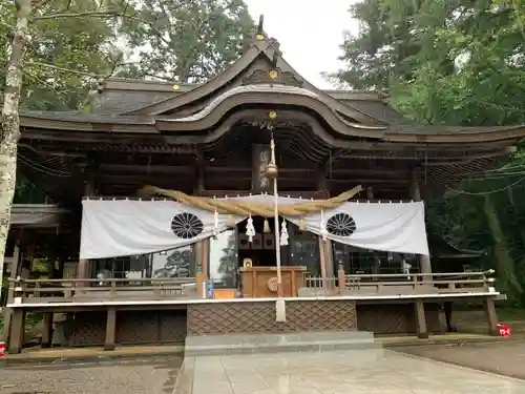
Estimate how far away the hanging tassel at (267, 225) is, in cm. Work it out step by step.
Edges: (267, 218), (267, 233)
Physical size ≈ 36.7 cm
Size in pixels = 233 − 218 = 15 px
Focal length ≈ 440 px
Distance = focal length × physical size ÷ size in pixels = 440 × 36.7 ÷ 15 = 1076.5 cm
